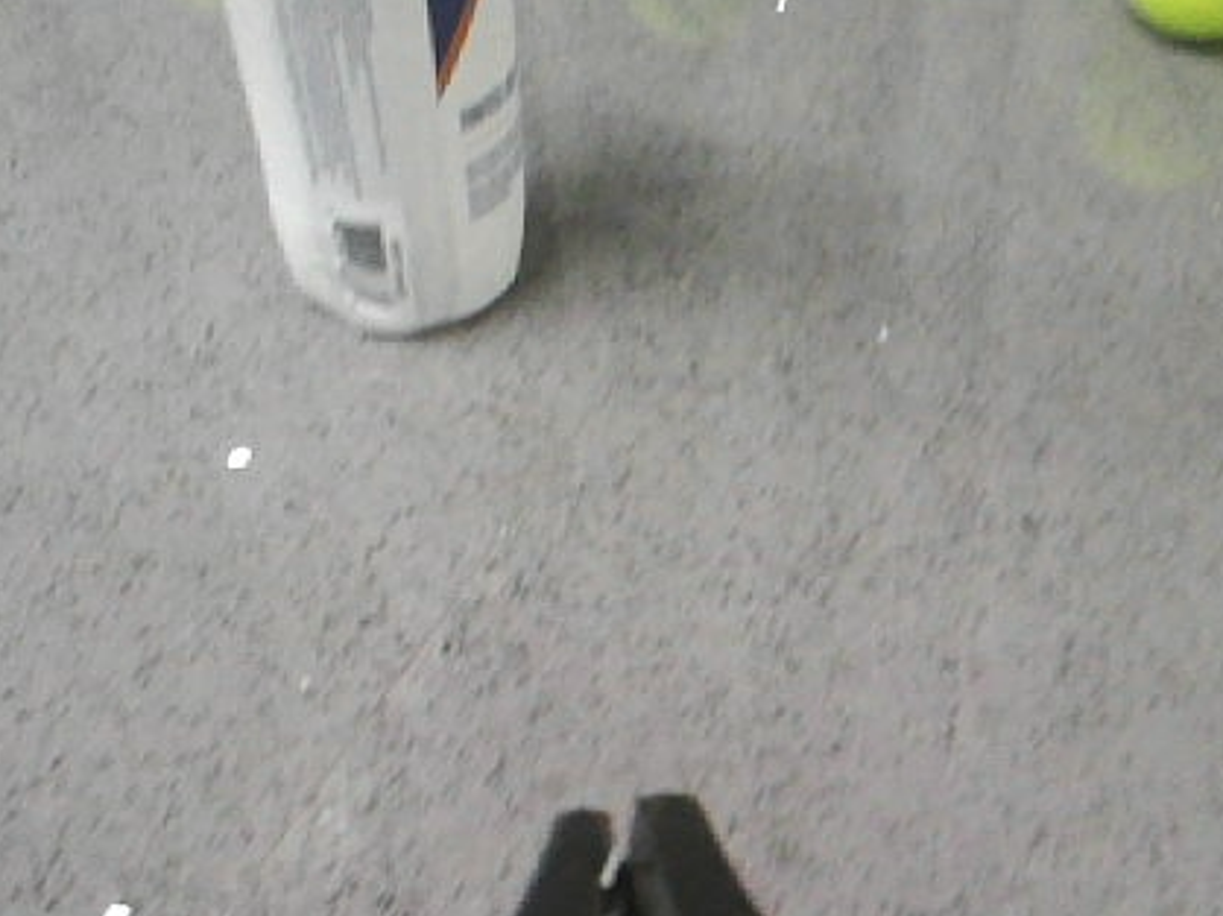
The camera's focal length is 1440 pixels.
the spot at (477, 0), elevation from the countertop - 3.9 in.
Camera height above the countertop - 10.9 in.
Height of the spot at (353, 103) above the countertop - 3.1 in.
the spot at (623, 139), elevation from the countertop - 0.0 in.
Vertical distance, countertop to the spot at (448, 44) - 3.6 in.
